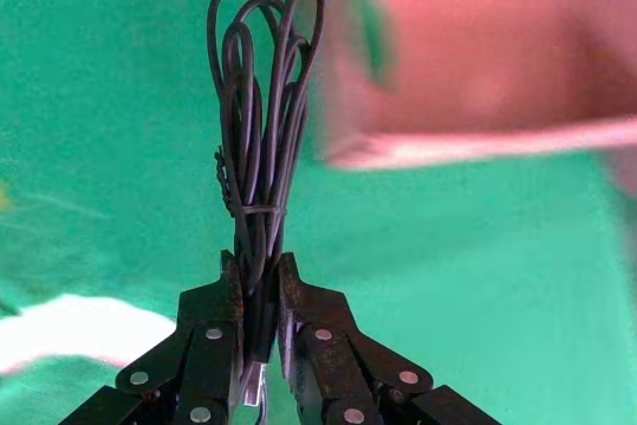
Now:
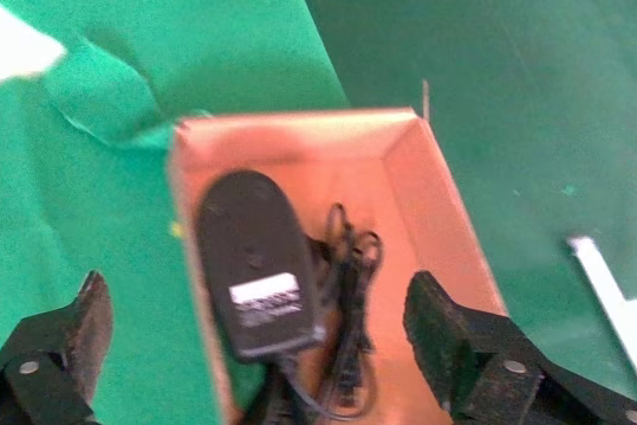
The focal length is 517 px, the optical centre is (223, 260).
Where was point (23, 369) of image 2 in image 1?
on the gripper
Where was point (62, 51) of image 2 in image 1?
out of view
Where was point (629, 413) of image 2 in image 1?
on the gripper
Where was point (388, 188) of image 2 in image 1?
out of view
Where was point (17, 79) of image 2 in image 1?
out of view
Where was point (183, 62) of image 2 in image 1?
out of view
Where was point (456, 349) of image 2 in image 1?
on the gripper
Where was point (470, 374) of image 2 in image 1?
on the gripper
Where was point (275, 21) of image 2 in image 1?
out of view
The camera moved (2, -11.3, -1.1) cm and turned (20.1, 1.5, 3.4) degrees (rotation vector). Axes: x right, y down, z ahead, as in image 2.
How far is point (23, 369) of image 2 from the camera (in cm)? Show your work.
In image 1: it moves with the camera, so can't triangulate
Estimated depth: about 10.2 cm
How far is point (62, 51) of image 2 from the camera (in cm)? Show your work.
In image 1: out of view, so can't triangulate
Estimated depth: about 35.5 cm
